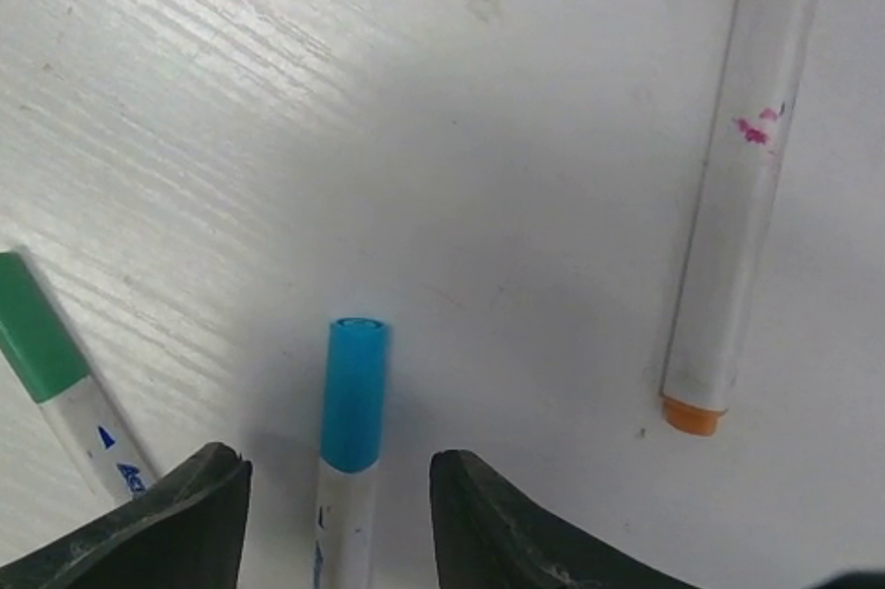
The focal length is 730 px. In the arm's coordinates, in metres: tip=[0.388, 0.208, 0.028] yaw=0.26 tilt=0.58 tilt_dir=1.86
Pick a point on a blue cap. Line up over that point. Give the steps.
Blue cap: pixel (359, 340)
Where the gripper would land: (337, 454)
Error right in the picture ≈ 0.004 m
Error up in the picture ≈ 0.025 m
Picture right, in the arm's axes = (cos(yaw), sin(yaw)) = (cos(0.26), sin(0.26)) = (0.966, 0.257)
Picture up, in the arm's axes = (-sin(yaw), cos(yaw)) = (-0.257, 0.966)
Move = error right · picture right + error up · picture up = 0.004 · (0.966, 0.257) + 0.025 · (-0.257, 0.966) = (-0.003, 0.025) m
Target = tip + move = (0.388, 0.208) + (-0.003, 0.025) = (0.385, 0.233) m
Distance to move = √((-0.003)² + 0.025²) = 0.025 m
Lined up before the move (within 0.02 m)? 0.025 ≥ 0.02, so no
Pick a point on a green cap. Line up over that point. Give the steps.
Green cap: pixel (0, 285)
Where the gripper would land: (337, 454)
Error right in the picture ≈ -0.068 m
Error up in the picture ≈ 0.035 m
Picture right, in the arm's axes = (cos(yaw), sin(yaw)) = (cos(0.26), sin(0.26)) = (0.966, 0.257)
Picture up, in the arm's axes = (-sin(yaw), cos(yaw)) = (-0.257, 0.966)
Move = error right · picture right + error up · picture up = -0.068 · (0.966, 0.257) + 0.035 · (-0.257, 0.966) = (-0.075, 0.016) m
Target = tip + move = (0.388, 0.208) + (-0.075, 0.016) = (0.313, 0.224) m
Distance to move = √((-0.075)² + 0.016²) = 0.077 m
Lined up before the move (within 0.02 m)? 0.077 ≥ 0.02, so no
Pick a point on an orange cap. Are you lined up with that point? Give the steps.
Orange cap: pixel (698, 422)
Where the gripper would land: (337, 454)
Error right in the picture ≈ 0.074 m
Error up in the picture ≈ 0.009 m
Picture right, in the arm's axes = (cos(yaw), sin(yaw)) = (cos(0.26), sin(0.26)) = (0.966, 0.257)
Picture up, in the arm's axes = (-sin(yaw), cos(yaw)) = (-0.257, 0.966)
Move = error right · picture right + error up · picture up = 0.074 · (0.966, 0.257) + 0.009 · (-0.257, 0.966) = (0.069, 0.028) m
Target = tip + move = (0.388, 0.208) + (0.069, 0.028) = (0.457, 0.236) m
Distance to move = √(0.069² + 0.028²) = 0.074 m
Lined up (within 0.02 m)? 0.074 ≥ 0.02, so no
